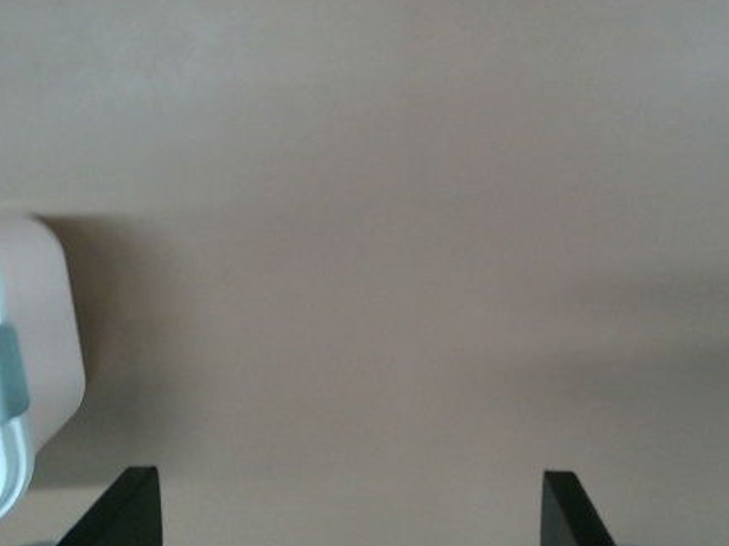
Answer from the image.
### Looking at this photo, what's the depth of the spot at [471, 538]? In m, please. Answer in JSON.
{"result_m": 0.613}

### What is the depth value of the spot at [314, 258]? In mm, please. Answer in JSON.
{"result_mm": 569}

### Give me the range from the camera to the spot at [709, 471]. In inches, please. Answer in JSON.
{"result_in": 22.8}

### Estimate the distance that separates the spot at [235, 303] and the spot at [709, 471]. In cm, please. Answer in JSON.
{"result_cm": 45.7}

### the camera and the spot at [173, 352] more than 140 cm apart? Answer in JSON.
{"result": false}

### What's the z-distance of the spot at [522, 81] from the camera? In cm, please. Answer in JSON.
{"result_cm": 52.3}

